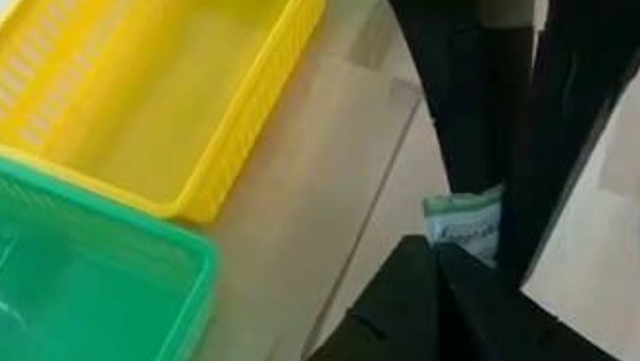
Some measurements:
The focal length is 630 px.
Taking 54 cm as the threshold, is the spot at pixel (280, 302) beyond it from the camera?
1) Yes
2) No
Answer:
2
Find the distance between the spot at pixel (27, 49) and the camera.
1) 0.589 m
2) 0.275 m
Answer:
2
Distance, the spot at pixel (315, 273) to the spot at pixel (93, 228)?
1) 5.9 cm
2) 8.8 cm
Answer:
2
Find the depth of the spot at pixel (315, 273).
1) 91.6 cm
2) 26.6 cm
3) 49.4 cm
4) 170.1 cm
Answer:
2
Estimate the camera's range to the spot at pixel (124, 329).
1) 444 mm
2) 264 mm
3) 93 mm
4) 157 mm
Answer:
2
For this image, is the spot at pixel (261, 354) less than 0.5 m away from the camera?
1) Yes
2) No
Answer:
1
